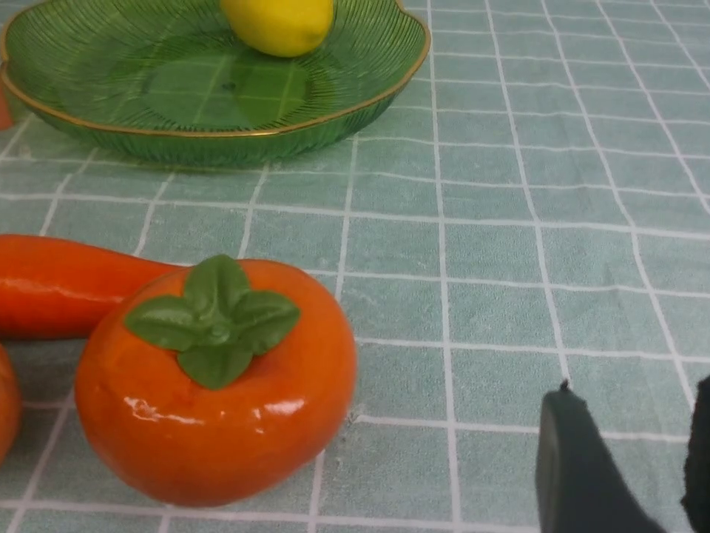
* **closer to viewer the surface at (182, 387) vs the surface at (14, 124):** the surface at (182, 387)
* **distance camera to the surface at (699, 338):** 0.288 m
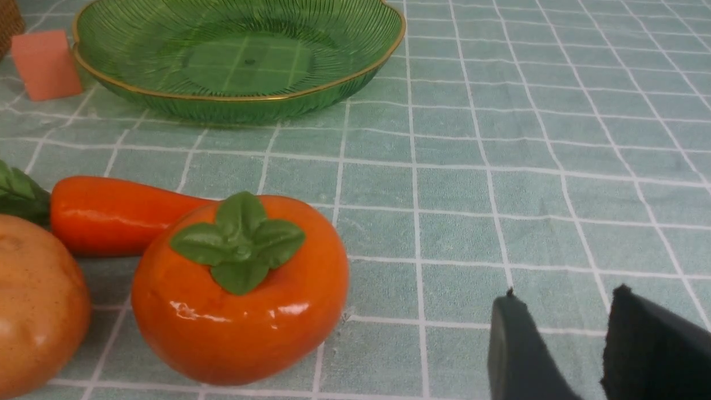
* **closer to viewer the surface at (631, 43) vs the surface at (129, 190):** the surface at (129, 190)
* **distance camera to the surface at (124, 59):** 0.419 m
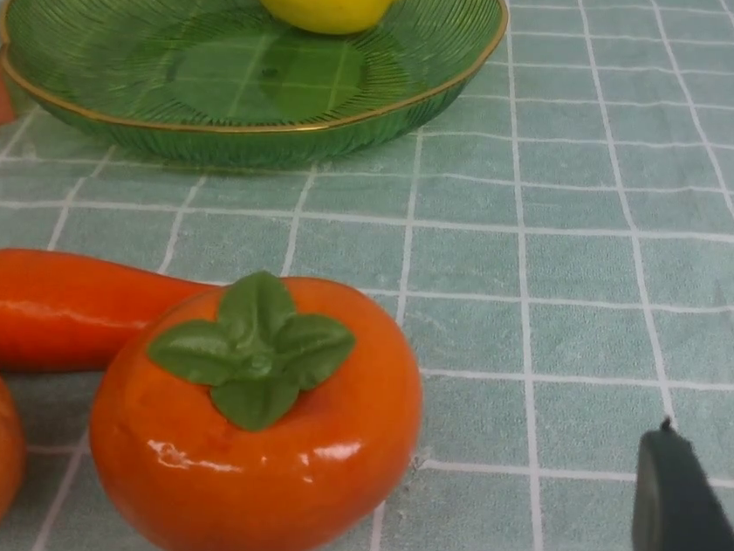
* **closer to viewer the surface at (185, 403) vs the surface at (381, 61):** the surface at (185, 403)
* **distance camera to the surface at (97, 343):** 0.270 m
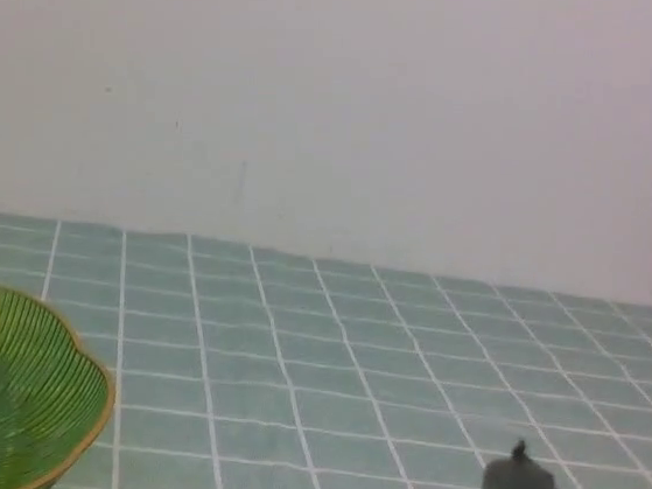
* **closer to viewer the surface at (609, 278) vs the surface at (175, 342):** the surface at (175, 342)
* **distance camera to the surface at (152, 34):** 0.714 m
